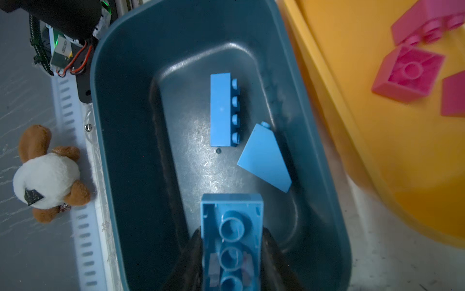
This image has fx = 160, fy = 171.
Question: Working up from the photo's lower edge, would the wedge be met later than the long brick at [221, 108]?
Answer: no

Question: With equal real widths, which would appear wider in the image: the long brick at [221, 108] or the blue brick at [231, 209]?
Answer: the blue brick

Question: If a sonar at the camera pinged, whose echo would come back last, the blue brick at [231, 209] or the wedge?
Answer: the wedge

